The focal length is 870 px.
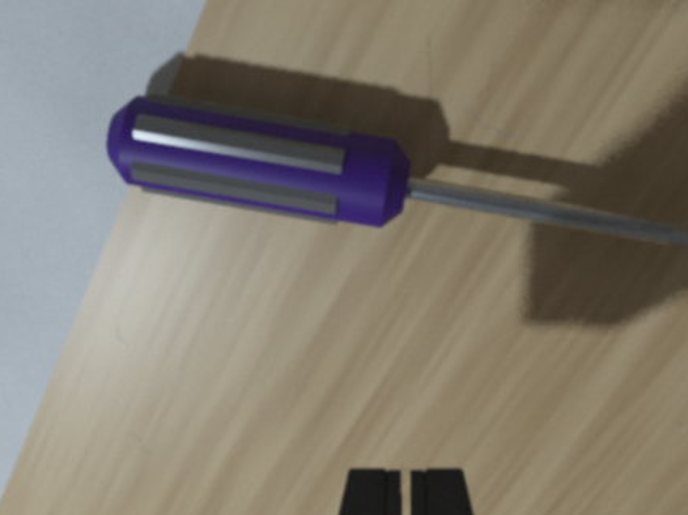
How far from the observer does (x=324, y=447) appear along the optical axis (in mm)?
167

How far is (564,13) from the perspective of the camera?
130 millimetres

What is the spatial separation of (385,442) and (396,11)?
0.259ft

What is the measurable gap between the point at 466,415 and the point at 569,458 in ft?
0.071

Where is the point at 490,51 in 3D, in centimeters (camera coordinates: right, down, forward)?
(2.2, -3.1, 13.4)

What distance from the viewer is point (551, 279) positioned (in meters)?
0.147

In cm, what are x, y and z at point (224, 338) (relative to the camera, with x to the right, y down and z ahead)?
(-2.2, 1.5, 16.0)

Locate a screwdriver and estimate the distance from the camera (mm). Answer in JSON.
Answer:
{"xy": [326, 172], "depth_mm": 130}

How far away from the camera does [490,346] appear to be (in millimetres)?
154

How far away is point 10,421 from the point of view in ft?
0.570

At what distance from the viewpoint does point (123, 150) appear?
0.132m

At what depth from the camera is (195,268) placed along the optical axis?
0.507 feet

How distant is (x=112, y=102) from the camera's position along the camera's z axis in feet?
0.475
